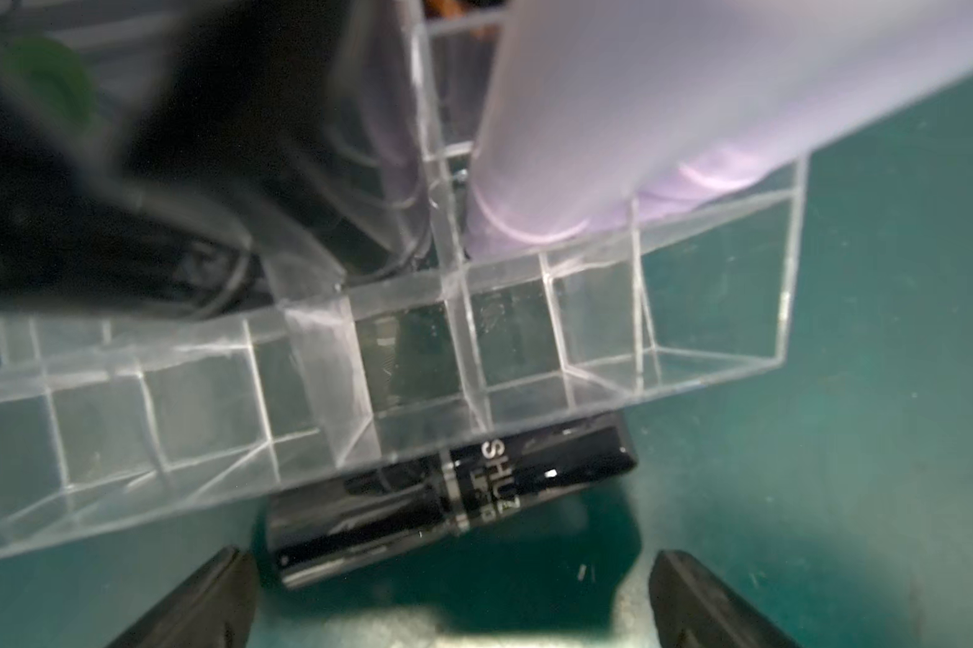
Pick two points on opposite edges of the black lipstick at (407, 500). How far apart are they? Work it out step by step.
Physical span ≈ 7.7 cm
Edge pixels: (266, 549), (626, 427)
Apparent span = √((626 − 266)² + (549 − 427)²) = 380 px
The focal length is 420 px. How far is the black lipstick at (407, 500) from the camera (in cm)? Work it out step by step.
Depth = focal length × physical span / apparent span = 420 × 7.7 / 380 = 8.5 cm
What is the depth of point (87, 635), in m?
0.097
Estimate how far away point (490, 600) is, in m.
0.101
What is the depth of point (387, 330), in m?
0.097
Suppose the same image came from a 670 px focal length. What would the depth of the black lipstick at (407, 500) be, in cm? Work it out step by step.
Depth = focal length × physical span / apparent span = 670 × 7.7 / 380 = 13.6 cm
